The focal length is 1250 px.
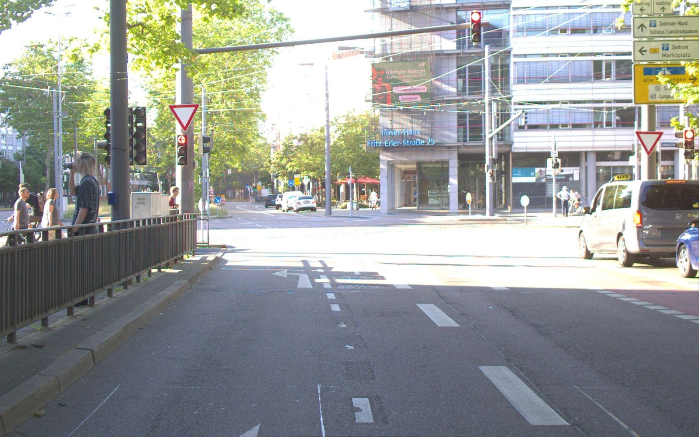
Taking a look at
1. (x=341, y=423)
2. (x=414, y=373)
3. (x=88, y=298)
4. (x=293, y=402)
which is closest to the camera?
(x=341, y=423)

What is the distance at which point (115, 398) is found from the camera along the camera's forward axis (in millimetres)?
9347

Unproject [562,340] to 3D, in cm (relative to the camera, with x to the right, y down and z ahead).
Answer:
(226, 132, 1314)

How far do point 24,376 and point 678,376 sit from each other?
214 inches

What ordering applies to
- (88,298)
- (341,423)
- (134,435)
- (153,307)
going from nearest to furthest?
(134,435), (341,423), (88,298), (153,307)

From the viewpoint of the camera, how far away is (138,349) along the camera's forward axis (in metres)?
12.1

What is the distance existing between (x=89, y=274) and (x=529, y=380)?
593 centimetres

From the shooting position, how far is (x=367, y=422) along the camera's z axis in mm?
8404

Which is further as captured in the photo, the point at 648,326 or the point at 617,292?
the point at 617,292

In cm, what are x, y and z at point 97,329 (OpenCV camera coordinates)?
(-246, 113, 1233)

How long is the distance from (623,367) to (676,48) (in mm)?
27263

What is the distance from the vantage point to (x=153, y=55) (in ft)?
82.8

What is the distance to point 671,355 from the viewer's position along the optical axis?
1196 centimetres

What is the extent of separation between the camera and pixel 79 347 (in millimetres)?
10858

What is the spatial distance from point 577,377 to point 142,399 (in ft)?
12.0

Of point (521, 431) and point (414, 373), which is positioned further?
point (414, 373)

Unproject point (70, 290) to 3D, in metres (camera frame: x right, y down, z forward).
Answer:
(-2.87, 0.79, 12.97)

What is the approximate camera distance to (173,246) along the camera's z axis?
74.2 ft

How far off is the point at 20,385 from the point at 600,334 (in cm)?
712

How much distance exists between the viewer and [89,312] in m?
14.1

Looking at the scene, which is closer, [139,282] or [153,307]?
[153,307]

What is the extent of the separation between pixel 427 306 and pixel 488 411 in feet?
26.4

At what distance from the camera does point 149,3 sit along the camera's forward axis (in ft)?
76.1
